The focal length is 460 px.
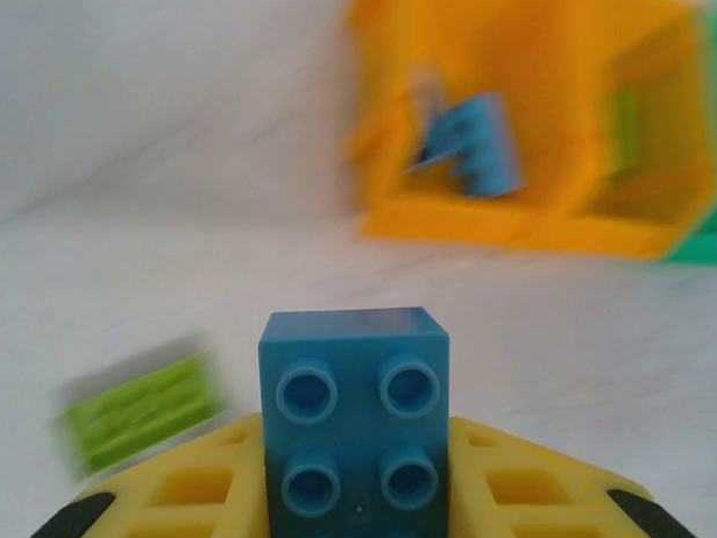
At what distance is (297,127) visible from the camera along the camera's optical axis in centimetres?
26.9

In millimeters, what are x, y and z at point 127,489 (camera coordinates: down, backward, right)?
(31, -63, -32)

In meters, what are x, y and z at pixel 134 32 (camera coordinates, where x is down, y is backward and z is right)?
(-0.125, -0.239, -0.118)

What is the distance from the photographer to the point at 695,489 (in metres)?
0.37

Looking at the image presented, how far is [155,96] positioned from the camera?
0.24 metres

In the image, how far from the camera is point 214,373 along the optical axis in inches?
9.12

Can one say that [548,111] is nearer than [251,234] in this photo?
No

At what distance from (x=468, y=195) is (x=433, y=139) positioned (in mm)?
44

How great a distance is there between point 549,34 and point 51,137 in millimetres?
283

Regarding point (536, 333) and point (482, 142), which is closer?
point (482, 142)

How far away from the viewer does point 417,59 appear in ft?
0.70

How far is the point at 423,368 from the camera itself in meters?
0.07

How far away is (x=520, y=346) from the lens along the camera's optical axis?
0.31 metres

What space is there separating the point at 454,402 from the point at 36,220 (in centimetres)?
24.7

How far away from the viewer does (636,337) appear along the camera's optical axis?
362 millimetres

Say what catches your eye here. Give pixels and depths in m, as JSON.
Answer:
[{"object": "blue lego", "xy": [353, 422], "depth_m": 0.072}]

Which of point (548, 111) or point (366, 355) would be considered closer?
point (366, 355)

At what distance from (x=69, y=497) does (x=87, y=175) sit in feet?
0.49
